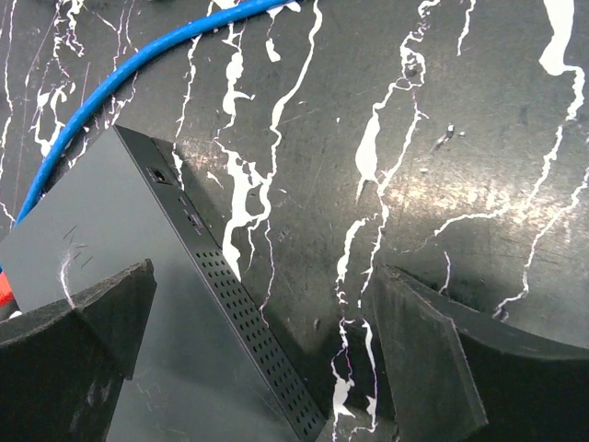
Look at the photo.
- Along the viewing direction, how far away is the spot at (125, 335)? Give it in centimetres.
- 12.0 centimetres
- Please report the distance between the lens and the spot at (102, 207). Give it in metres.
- 0.177 metres
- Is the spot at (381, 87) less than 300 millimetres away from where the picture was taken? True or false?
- true
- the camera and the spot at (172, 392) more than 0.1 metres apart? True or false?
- true
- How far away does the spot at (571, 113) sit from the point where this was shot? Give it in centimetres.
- 13.9 centimetres
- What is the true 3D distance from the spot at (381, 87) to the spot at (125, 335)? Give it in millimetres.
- 131 millimetres
